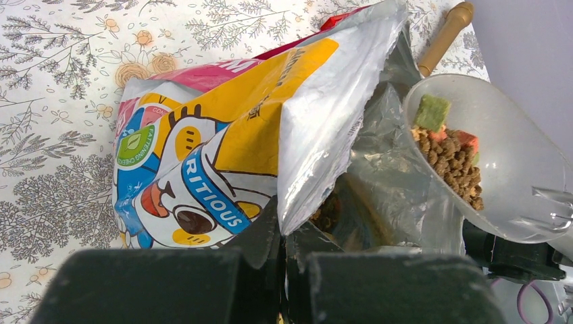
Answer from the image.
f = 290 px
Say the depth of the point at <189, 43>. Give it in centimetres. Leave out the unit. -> 38.7
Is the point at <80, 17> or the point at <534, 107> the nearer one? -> point at <80, 17>
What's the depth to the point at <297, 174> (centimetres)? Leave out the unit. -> 9.9
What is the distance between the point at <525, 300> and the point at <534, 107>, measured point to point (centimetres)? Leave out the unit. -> 41.1
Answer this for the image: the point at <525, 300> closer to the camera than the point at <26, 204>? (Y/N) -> N.
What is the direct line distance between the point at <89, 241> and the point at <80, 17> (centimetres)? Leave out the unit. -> 25.9
